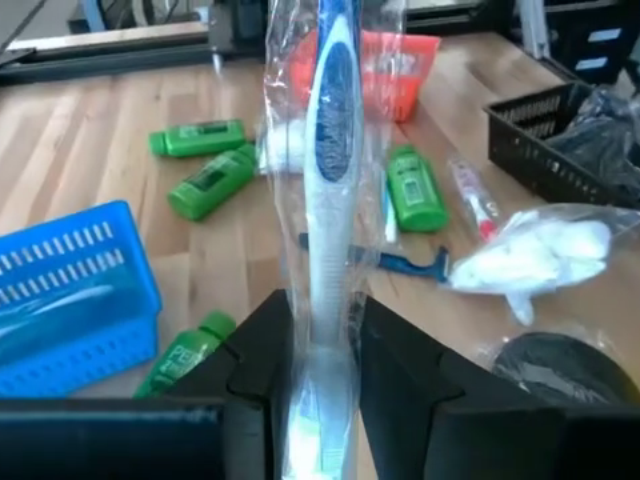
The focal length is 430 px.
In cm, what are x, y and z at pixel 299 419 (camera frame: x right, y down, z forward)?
(-0.5, 3.9, 9.2)

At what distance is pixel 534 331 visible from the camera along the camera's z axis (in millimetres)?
293

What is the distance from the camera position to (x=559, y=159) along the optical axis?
355 mm

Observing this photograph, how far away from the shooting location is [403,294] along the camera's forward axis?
0.315 metres

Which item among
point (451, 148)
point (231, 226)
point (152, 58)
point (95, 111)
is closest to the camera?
point (231, 226)

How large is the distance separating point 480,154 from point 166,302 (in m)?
0.329

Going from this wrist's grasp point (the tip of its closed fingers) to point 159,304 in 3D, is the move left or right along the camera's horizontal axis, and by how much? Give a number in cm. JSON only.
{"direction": "left", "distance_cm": 9.3}

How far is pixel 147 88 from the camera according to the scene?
1.840 ft

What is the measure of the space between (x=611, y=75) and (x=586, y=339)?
658 mm

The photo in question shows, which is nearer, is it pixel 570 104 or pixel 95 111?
pixel 570 104

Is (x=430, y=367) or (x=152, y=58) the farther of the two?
(x=152, y=58)

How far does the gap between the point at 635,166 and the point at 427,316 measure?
212mm

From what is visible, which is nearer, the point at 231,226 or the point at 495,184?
the point at 231,226

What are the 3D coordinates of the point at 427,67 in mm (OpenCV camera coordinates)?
(116, -189, 486)

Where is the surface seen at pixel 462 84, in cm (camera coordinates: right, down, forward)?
(17.5, -19.3, 55.3)

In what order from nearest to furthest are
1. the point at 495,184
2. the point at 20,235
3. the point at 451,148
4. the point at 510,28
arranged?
the point at 20,235 < the point at 495,184 < the point at 451,148 < the point at 510,28

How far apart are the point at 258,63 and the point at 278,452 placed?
2.022ft

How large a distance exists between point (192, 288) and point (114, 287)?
5.6 centimetres

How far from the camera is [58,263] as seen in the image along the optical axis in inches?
11.66

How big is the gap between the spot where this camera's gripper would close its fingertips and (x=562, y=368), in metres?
0.203

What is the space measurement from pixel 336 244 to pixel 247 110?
1.501ft

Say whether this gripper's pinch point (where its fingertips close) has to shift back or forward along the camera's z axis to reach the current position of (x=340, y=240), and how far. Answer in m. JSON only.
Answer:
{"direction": "back", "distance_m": 0.018}

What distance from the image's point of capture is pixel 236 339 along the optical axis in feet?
0.250

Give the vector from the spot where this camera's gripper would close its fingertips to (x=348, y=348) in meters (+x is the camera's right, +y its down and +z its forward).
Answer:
(0.006, 0.003, -0.016)

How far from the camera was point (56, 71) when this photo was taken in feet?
1.905

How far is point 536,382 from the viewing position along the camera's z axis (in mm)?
249

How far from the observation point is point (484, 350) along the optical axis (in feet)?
0.928
